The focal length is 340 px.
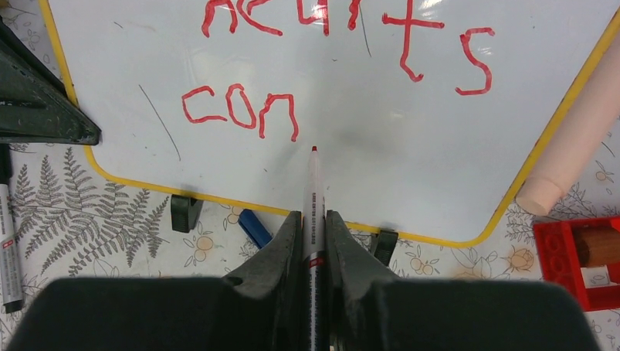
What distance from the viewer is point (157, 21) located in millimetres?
185

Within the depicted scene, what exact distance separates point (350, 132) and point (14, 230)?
278mm

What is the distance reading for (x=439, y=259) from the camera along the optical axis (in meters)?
0.27

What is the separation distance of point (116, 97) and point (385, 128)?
0.17 meters

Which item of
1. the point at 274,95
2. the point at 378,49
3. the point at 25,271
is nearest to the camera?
the point at 378,49

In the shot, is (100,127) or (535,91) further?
(100,127)

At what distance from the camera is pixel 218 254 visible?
266mm

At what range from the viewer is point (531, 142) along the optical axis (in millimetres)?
194

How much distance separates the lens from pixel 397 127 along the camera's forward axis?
7.90 inches

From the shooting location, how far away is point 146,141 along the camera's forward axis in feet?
0.76

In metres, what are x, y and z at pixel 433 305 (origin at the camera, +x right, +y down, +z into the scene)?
(0.012, 0.013, 0.032)

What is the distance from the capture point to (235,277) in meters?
0.08

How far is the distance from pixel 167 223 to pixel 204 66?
138 millimetres

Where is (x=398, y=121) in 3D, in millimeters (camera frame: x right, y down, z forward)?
(53, -32, 198)

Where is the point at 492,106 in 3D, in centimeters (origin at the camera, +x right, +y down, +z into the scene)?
(10.3, -3.9, 18.5)

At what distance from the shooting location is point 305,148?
21.7 cm

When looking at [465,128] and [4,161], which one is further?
[4,161]

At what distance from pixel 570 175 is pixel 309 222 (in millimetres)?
236

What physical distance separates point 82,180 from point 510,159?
32.1 centimetres

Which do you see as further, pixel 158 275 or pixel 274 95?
pixel 158 275

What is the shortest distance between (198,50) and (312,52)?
0.07 metres

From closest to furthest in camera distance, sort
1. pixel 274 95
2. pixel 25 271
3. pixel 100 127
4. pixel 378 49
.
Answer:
pixel 378 49, pixel 274 95, pixel 100 127, pixel 25 271

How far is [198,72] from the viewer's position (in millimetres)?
198
